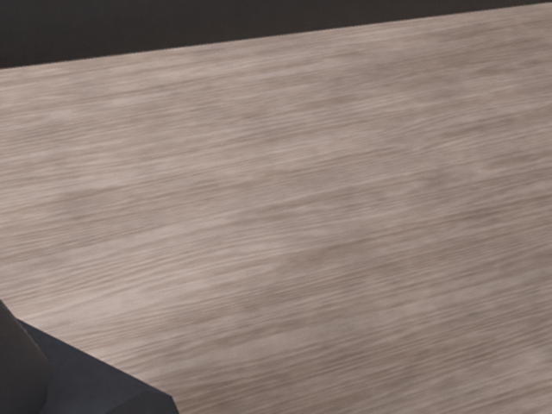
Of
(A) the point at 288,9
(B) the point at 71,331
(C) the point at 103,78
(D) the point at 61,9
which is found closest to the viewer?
(D) the point at 61,9

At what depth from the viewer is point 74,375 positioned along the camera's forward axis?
0.282 m

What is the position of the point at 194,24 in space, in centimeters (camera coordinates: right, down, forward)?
(-1.9, -4.2, 18.9)

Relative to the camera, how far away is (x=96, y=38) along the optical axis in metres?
0.177

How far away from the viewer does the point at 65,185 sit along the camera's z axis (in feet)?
1.984

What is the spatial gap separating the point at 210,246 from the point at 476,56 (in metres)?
0.360

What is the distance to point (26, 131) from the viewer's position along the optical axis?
0.664 metres

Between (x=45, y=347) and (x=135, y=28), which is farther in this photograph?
(x=45, y=347)

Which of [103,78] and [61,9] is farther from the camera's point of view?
[103,78]

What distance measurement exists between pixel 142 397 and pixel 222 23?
0.144m

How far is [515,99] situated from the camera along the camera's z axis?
706 millimetres

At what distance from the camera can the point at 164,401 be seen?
0.977ft

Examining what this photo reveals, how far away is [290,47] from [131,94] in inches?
6.49

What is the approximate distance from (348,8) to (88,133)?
18.85 inches

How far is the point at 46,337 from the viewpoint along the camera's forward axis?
31.1 centimetres

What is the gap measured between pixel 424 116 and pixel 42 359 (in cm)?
47.2

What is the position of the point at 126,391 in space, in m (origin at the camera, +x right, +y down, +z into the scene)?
(-0.051, 0.063, 0.280)

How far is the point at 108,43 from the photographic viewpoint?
0.181 meters

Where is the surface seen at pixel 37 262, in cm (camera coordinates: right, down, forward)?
(-15.6, 3.6, 53.7)

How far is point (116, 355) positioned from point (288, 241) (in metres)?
0.143

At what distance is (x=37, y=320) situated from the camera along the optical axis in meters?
0.495

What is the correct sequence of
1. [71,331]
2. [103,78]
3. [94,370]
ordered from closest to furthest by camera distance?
[94,370] < [71,331] < [103,78]

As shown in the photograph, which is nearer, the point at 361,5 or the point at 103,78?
the point at 361,5
